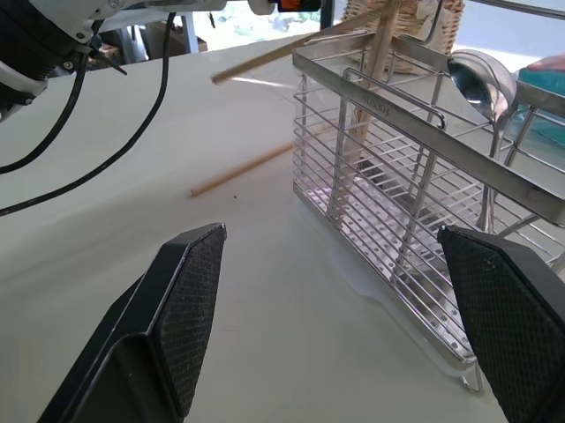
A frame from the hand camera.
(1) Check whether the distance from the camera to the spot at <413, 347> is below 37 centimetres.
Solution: yes
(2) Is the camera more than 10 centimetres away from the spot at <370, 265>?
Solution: yes
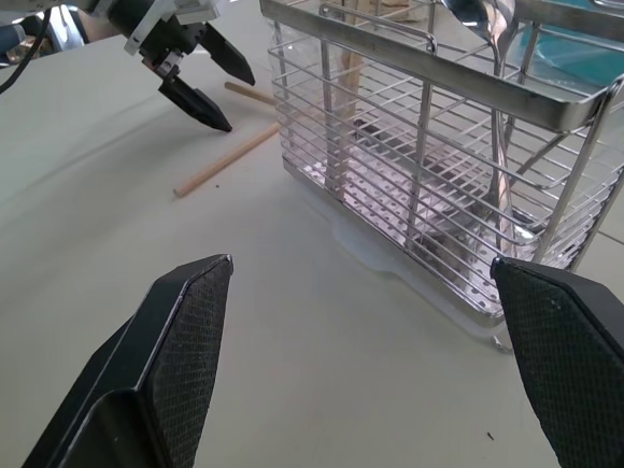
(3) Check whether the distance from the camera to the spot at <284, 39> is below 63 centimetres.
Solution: yes
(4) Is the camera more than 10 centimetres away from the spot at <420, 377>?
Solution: yes
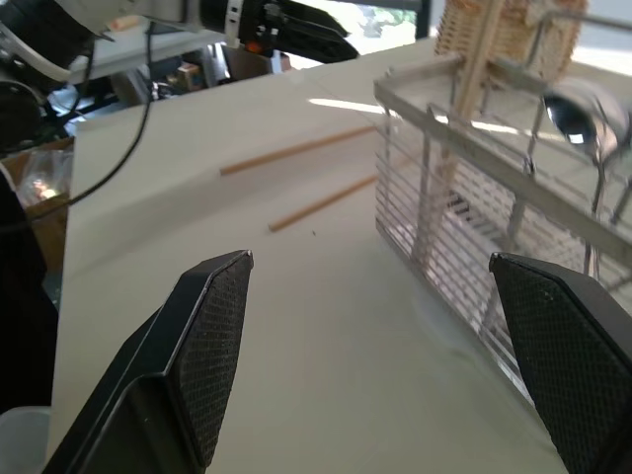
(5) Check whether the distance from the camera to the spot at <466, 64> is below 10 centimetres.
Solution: no
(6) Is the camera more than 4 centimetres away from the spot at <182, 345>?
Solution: yes
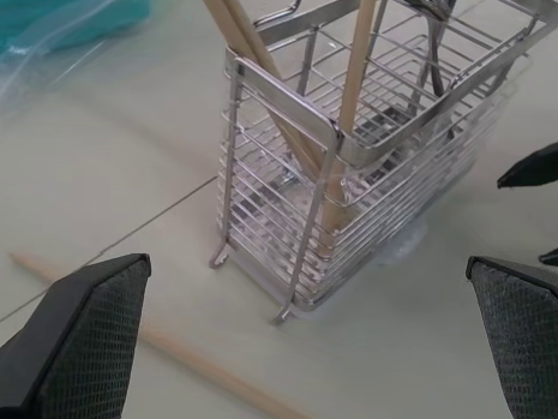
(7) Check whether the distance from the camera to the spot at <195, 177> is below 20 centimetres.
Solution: no
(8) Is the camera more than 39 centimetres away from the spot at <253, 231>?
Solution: no
